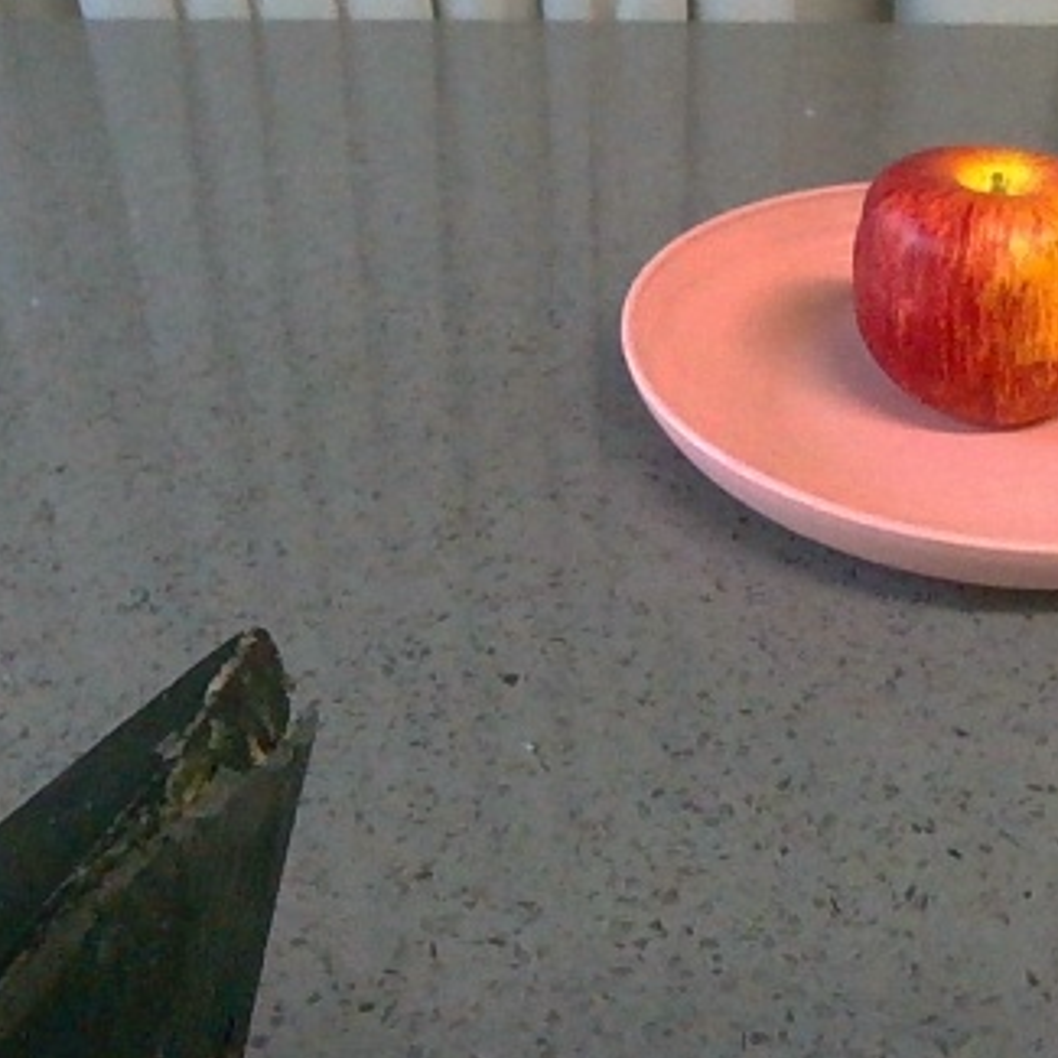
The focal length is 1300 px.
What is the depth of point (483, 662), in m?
0.270
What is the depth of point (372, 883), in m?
0.221
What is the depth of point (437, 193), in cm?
49.6
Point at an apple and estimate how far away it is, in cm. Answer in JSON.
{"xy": [994, 281], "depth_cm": 30.4}
